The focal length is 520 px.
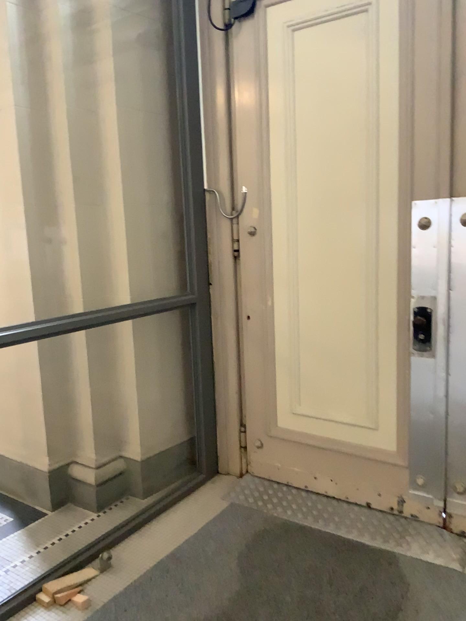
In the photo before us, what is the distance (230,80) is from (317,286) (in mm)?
1248

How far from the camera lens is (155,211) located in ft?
9.94

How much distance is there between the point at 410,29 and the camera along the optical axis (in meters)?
2.32

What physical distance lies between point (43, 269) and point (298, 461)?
5.92 ft

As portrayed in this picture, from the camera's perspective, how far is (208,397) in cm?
320

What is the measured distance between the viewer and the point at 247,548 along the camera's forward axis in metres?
2.49

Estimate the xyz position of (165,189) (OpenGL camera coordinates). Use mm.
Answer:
(-414, 717, -3113)

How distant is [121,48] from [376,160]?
4.84 ft

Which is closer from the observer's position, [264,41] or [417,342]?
[417,342]

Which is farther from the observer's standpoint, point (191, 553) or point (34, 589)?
point (191, 553)

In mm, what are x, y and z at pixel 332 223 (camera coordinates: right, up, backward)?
(510, 442, -2684)

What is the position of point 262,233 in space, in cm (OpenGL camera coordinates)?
(16, 43, -292)

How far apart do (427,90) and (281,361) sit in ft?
5.05

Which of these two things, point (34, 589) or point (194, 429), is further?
point (194, 429)

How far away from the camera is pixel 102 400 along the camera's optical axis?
9.87ft

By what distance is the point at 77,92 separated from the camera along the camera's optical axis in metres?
2.82

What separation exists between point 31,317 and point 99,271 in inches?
18.0

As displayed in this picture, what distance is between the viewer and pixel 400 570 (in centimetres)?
229

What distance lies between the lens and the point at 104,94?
2834 millimetres

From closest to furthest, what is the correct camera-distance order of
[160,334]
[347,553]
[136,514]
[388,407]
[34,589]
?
1. [34,589]
2. [347,553]
3. [388,407]
4. [136,514]
5. [160,334]

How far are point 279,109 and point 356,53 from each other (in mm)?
468

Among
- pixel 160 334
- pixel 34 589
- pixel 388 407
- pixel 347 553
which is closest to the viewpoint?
pixel 34 589

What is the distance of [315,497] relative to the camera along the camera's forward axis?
2.89 metres
